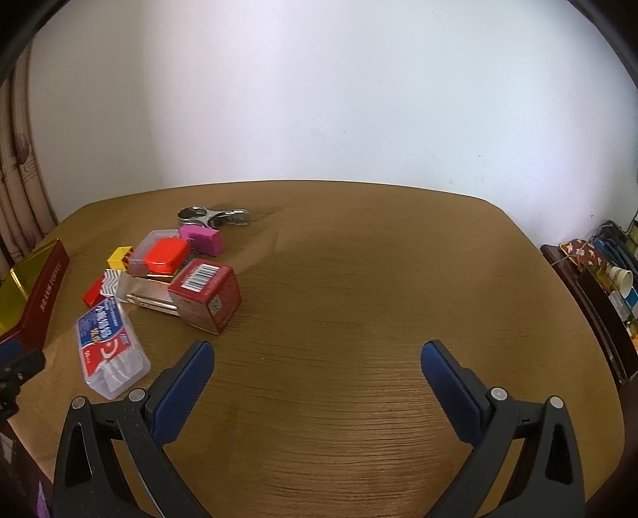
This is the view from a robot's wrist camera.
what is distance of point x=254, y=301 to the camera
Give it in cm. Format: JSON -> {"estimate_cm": 23.0}
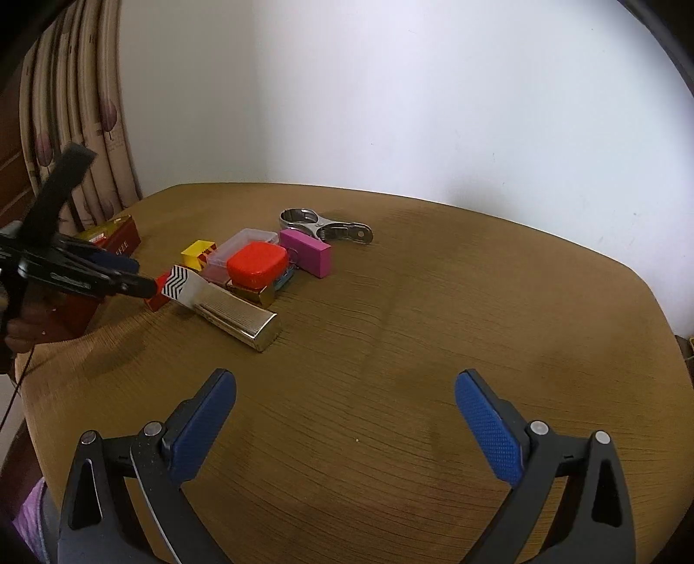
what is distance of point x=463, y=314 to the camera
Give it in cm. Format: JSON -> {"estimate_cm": 21.4}
